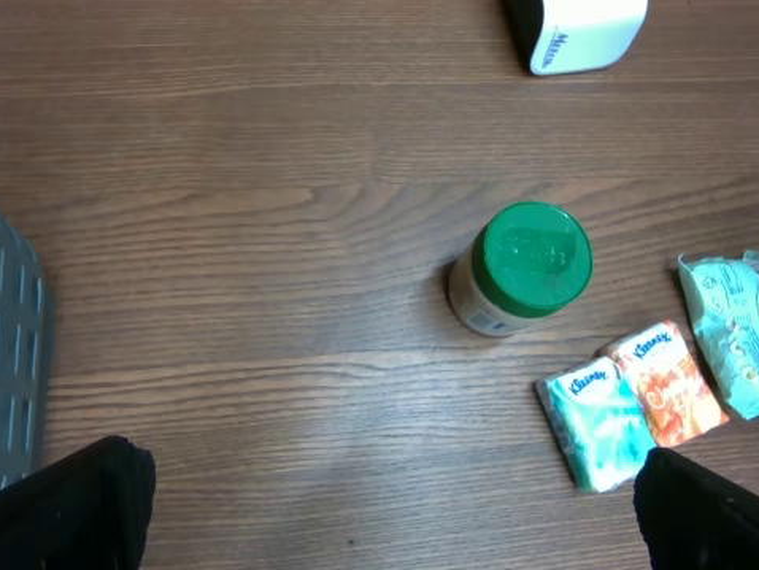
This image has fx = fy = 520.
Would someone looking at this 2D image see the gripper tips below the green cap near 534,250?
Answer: Yes
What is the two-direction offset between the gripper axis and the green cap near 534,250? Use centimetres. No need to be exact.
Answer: Right: 8 centimetres / down: 4 centimetres
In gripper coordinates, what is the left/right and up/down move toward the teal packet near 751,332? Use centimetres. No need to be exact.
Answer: Right: 25 centimetres / down: 12 centimetres
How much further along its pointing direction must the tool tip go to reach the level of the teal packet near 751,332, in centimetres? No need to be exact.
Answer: 24 centimetres
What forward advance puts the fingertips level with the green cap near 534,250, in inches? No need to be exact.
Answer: 8 inches
